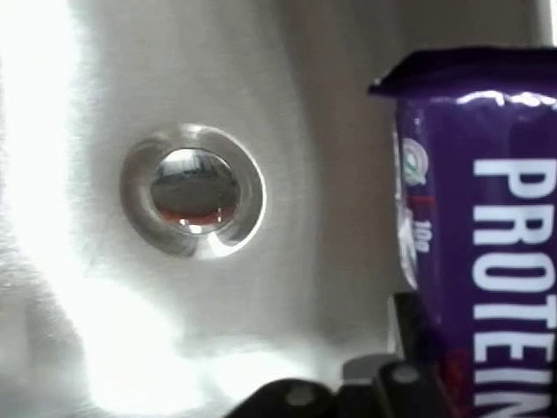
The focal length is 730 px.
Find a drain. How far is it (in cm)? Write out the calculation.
Location: (190, 172)
Edge pixels: (121, 191), (263, 191)
Size in the image = 263 - 121 = 142 px
True size ≈ 6.9 cm
Distance from the camera = focal length × true size / size in the image = 730 × 6.9 / 142 = 35.5 cm
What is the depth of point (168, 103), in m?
0.334
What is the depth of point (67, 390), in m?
0.387
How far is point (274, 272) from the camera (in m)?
0.367
